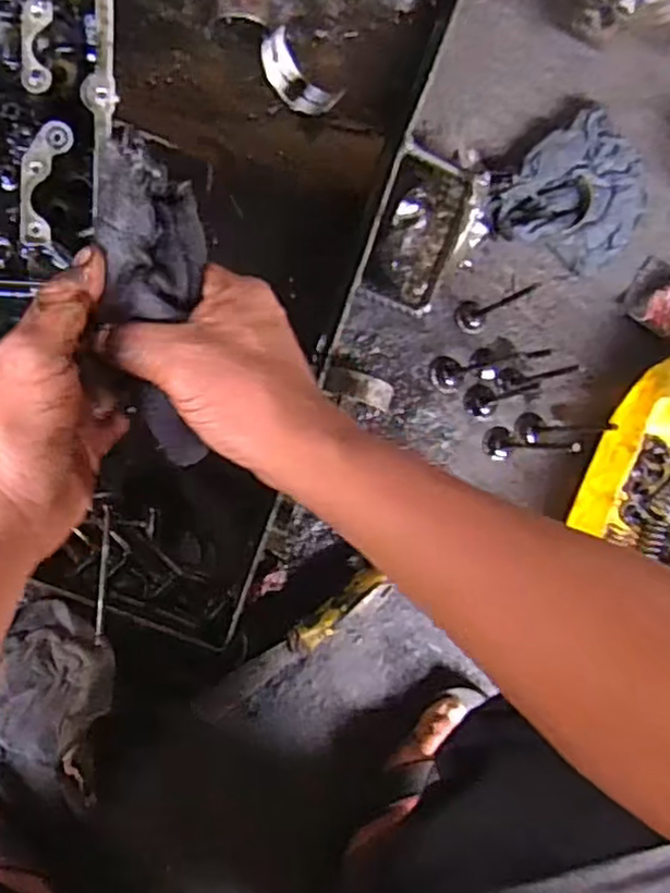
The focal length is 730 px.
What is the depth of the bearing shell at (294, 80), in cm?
59.9
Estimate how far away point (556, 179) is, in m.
0.631
